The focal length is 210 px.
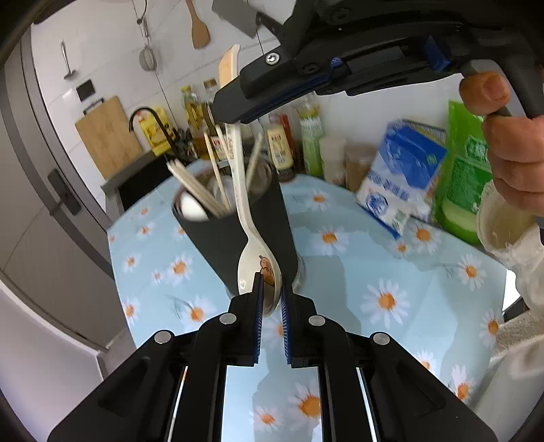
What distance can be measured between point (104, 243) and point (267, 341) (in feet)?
3.89

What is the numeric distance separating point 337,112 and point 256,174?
0.27 m

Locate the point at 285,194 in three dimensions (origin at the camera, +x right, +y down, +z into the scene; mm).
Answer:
(23, -67, 422)

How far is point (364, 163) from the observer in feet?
1.03

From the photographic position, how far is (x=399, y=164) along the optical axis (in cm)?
27.4

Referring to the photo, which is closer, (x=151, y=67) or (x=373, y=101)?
(x=373, y=101)

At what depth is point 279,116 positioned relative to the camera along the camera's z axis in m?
0.37

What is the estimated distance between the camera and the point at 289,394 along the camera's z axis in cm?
17.7

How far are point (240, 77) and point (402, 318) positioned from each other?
10.88 inches

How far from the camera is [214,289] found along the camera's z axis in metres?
0.30

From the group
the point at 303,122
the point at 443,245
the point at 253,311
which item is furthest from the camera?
the point at 303,122

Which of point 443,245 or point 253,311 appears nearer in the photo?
point 253,311

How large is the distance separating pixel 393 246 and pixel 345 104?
0.27 meters

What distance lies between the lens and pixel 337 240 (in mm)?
311

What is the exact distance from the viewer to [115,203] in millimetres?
666

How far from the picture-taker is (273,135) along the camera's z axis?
37.7 cm

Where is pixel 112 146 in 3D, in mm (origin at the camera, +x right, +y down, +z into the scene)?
(-786, -398, 742)

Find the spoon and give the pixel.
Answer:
(258, 258)
